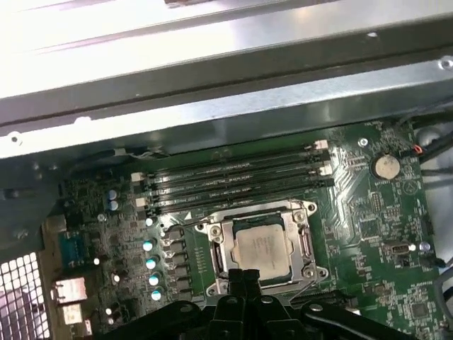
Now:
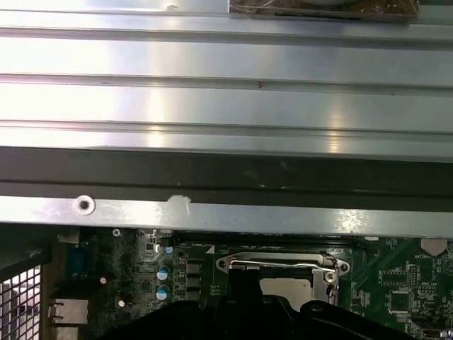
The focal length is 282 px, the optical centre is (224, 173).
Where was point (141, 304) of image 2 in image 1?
[136, 278]
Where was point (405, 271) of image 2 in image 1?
[369, 199]
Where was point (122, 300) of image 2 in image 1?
[116, 275]
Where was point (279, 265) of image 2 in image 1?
[251, 217]
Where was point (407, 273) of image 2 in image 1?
[370, 201]
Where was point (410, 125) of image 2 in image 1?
hidden
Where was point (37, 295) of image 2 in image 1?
[38, 279]
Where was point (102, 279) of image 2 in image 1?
[95, 260]
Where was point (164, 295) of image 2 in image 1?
[153, 263]
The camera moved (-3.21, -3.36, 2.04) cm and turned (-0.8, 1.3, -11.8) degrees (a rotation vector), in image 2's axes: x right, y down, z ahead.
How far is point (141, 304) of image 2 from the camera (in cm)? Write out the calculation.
Same point in image 1: (136, 278)
Lens distortion: small
Corrected for the turn = (136, 278) rotated by (0.8, -1.3, 11.8) degrees = (110, 254)
Shift in y = 254 - 304 = -50 px
Pixels from centre = 254 - 173 = 81 px
Depth = (focal length * move down - pixels from centre * move ahead) / shift = (282 * (-3.36) - 81 * 2.04) / (-50) = (-947.52 - 165.24) / (-50) = -1112.76 / (-50) = 22.3 cm
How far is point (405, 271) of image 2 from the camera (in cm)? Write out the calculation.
Same point in image 1: (369, 199)
Lens distortion: small
Corrected for the turn = (369, 199) rotated by (0.8, -1.3, 11.8) degrees = (353, 223)
Shift in x = 353 - 405 = -52 px
Pixels from centre = 353 - 224 = 129 px
Depth = (focal length * move right - pixels from centre * move ahead) / shift = (282 * (-3.21) - 129 * 2.04) / (-52) = (-905.22 - 263.16) / (-52) = -1168.38 / (-52) = 22.5 cm
